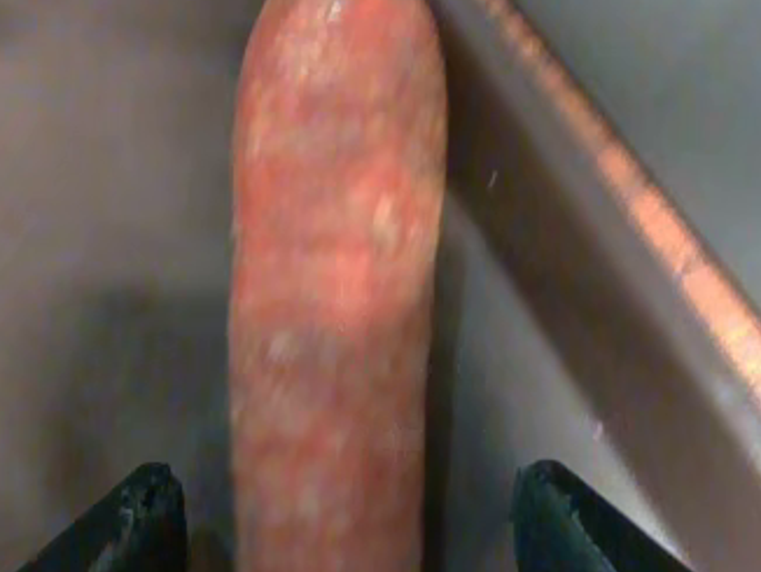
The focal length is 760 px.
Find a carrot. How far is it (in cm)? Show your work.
Position in the image: (339, 136)
Edge pixels: (232, 302), (431, 307)
Size in the image = sqrt((431 - 232)**2 + (307 - 302)**2) = 199 px
Actual size ~ 2.3 cm
Depth = focal length * actual size / size in the image = 760 * 2.3 / 199 = 8.8 cm
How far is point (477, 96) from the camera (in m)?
0.107
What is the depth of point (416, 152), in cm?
8.7
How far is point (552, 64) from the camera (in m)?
0.113
